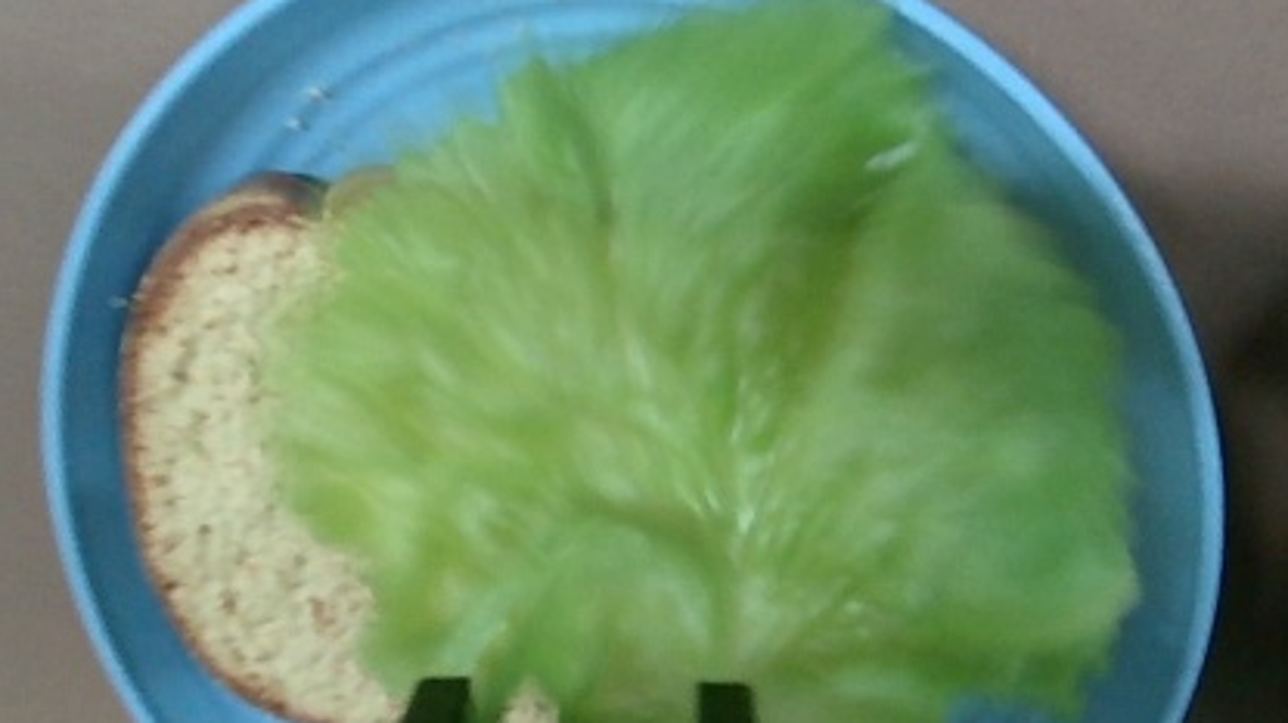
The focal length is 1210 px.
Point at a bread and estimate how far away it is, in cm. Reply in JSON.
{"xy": [228, 504], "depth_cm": 22.1}
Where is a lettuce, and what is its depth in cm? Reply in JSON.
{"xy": [721, 411], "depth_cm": 16.1}
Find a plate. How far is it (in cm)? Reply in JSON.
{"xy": [103, 318], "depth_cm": 22.3}
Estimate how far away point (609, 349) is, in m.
0.166
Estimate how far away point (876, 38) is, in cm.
17.3
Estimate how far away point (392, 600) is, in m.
0.170
